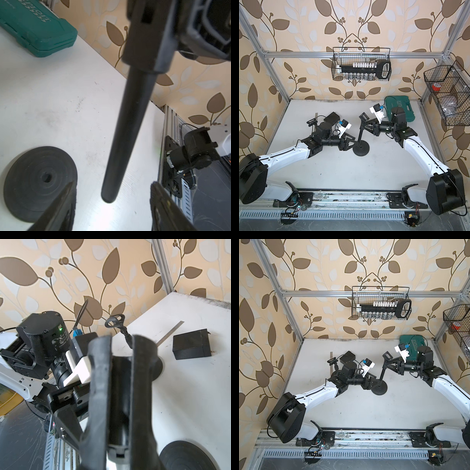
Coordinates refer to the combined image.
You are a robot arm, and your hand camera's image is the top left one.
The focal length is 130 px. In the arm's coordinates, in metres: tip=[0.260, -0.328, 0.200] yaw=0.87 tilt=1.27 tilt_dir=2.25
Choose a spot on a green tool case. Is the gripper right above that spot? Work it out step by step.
Green tool case: at (25, 24)
Going straight down, the gripper lands at: (56, 219)
Error right in the picture ≈ -0.201 m
Error up in the picture ≈ 0.360 m
Picture right, in the arm's axes = (cos(yaw), sin(yaw)) = (cos(0.87), sin(0.87)) = (0.645, 0.764)
Picture up, in the arm's axes = (-sin(yaw), cos(yaw)) = (-0.764, 0.645)
Move = error right × picture right + error up × picture up = -0.201 × (0.645, 0.764) + 0.360 × (-0.764, 0.645) = (-0.405, 0.079) m
Target = tip + move = (0.260, -0.328) + (-0.405, 0.079) = (-0.145, -0.249) m
Distance to move = √((-0.405)² + 0.079²) = 0.413 m
Lined up (within 0.02 m)? 0.413 ≥ 0.02, so no
